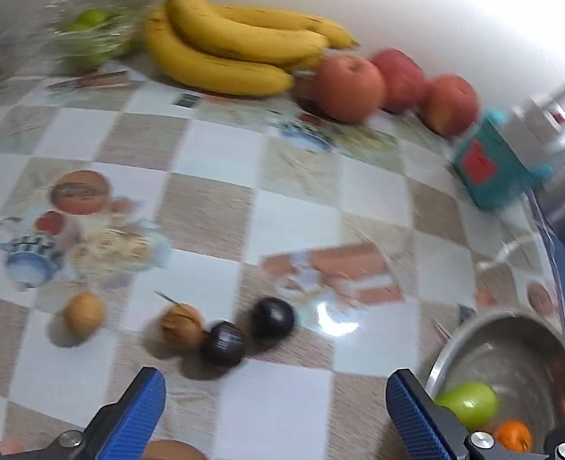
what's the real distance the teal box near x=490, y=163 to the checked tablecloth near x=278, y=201 about 22.1 cm
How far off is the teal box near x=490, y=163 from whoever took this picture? about 28.5 cm
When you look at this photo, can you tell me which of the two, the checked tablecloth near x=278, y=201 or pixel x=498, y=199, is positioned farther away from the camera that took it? pixel x=498, y=199
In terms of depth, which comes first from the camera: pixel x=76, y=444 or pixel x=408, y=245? pixel x=76, y=444
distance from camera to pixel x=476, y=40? about 33.5 cm
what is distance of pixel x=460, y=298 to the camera about 24.2 cm
